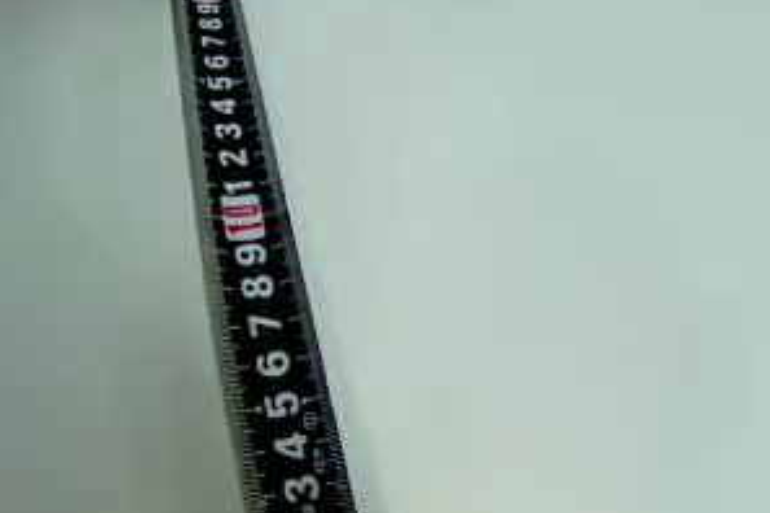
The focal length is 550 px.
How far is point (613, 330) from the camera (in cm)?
14.0
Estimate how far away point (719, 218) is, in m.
0.15
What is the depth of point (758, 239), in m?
0.15
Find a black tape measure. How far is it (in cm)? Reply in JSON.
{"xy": [283, 431], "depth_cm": 12.2}
